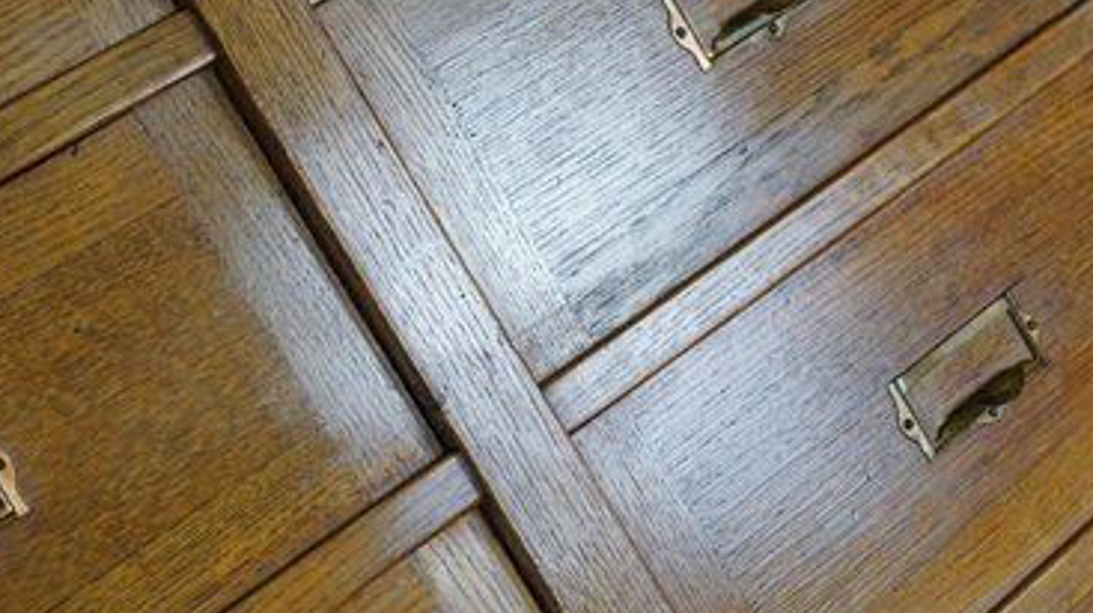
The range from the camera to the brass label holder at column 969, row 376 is 1.68 m.
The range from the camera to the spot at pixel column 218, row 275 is 1.48 m.
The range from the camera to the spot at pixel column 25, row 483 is 1.43 m.
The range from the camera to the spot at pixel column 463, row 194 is 1.55 m.
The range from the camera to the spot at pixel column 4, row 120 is 1.45 m.
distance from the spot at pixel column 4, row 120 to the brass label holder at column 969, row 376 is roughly 0.48 m
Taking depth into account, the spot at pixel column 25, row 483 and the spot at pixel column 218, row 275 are 0.12 m apart.
